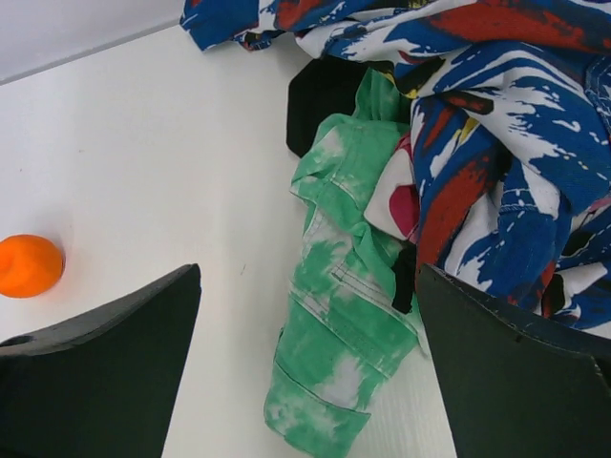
<question>Give me the fingertip distance to the green cloth near (334, 239). Use inches. No need to be exact. Tell me briefly.</question>
<answer>About 6 inches from the green cloth near (334, 239).</answer>
<question>Give me the fingertip distance to the half-buried black cloth near (320, 100). Use inches. No need to be exact. Tell me briefly.</question>
<answer>About 11 inches from the half-buried black cloth near (320, 100).</answer>
